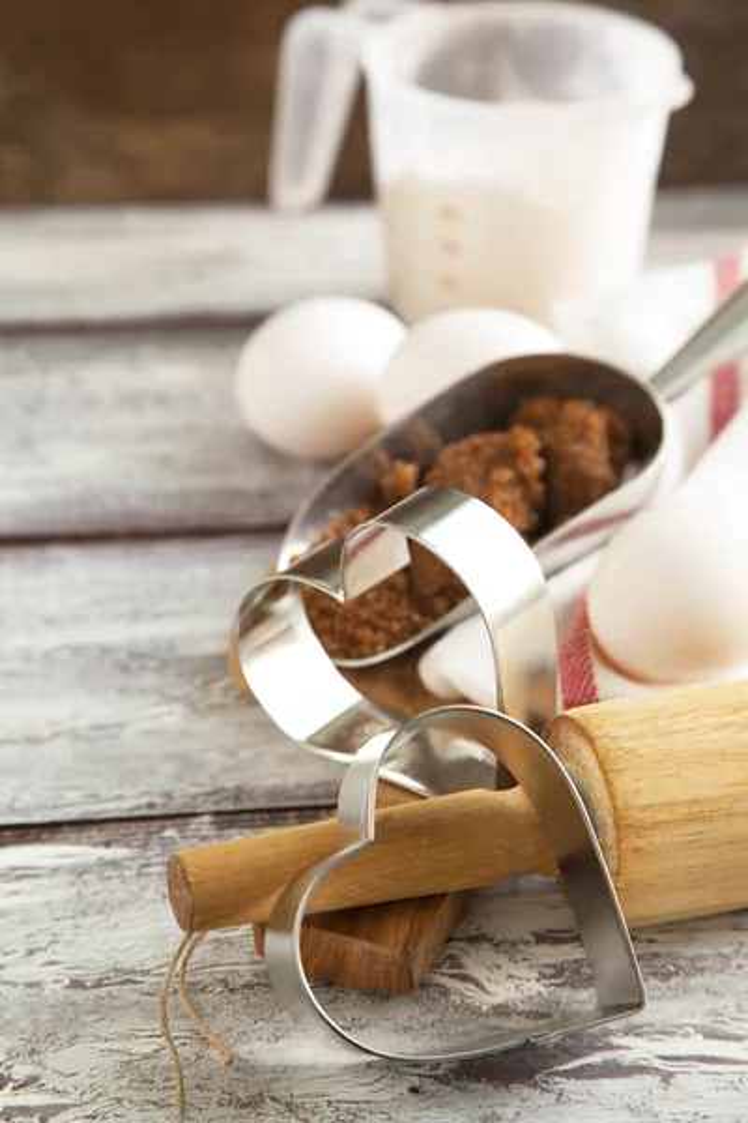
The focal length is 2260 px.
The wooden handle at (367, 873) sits 0.513 m from the camera.
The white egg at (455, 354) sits 0.685 m from the camera.
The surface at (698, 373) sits 0.686 m from the camera.
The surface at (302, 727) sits 0.587 m from the camera.
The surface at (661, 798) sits 0.508 m from the camera.
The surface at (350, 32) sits 0.821 m from the camera.
